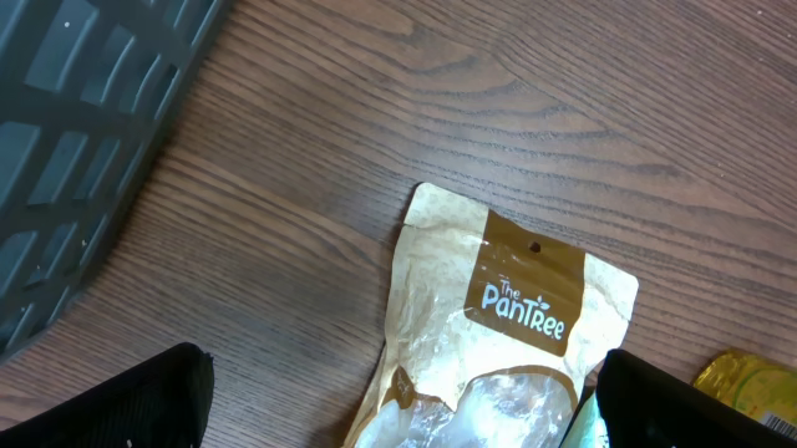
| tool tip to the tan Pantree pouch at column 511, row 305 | 134 millimeters |
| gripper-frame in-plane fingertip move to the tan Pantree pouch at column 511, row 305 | 60 millimeters right, 60 millimeters down |
